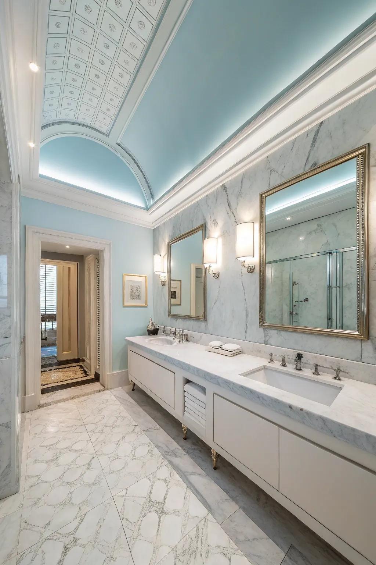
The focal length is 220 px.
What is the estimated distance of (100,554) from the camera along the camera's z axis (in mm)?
1129

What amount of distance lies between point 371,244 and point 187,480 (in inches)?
79.6

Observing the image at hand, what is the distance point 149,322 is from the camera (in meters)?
3.46

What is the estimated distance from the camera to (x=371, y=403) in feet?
3.63

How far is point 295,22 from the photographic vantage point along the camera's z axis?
1.31 m

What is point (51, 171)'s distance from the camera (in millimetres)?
2764

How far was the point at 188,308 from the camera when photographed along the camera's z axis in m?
2.88

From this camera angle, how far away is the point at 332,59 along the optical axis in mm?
1305

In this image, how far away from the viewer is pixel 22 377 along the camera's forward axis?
2.59 meters

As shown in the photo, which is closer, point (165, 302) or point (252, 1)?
point (252, 1)

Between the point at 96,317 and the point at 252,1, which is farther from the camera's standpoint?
the point at 96,317

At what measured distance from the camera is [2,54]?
3.68 feet

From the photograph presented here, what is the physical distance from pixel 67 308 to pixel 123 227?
8.85 feet

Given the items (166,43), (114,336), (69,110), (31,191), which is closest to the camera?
(166,43)

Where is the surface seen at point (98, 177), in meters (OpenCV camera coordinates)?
(-1.21, -1.43, 3.01)

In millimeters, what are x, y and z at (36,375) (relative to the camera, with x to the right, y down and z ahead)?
(-1825, 1125, 2670)

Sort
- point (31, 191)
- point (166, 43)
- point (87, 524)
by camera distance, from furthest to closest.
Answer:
1. point (31, 191)
2. point (166, 43)
3. point (87, 524)

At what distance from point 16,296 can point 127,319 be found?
1.88 meters

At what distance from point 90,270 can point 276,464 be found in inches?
152

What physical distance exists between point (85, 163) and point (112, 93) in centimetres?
103

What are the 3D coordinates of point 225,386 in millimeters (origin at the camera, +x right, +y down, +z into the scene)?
(255, 699, 1495)

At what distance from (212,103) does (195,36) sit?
0.44 meters

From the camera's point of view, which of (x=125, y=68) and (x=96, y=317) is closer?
(x=125, y=68)
